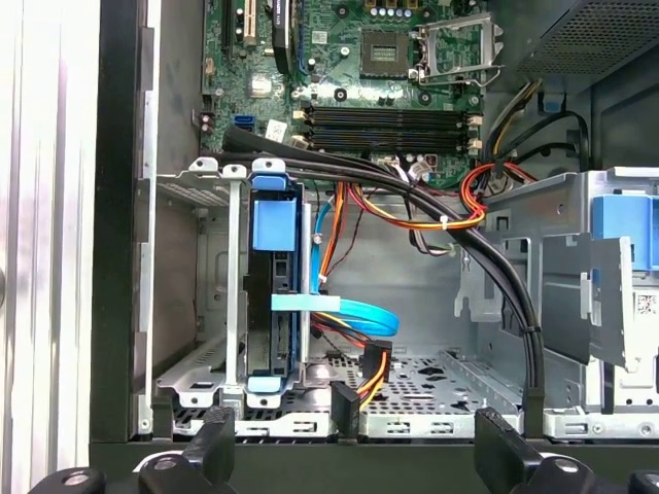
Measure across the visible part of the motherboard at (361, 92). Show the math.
Actual size ≈ 24.4 cm
Edge pixels: (203, 90), (481, 95)
Size in the image = sqrt((481 - 203)^2 + (95 - 90)^2) = 278 px
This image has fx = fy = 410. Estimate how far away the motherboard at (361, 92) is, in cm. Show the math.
Distance = focal length * actual size / size in the image = 410 * 24.4 / 278 = 36.0 cm
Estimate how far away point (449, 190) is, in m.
0.356
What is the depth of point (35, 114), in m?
0.364
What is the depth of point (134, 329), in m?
0.197
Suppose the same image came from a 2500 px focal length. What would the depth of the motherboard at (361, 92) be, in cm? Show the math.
Distance = focal length * actual size / size in the image = 2500 * 24.4 / 278 = 219.4 cm
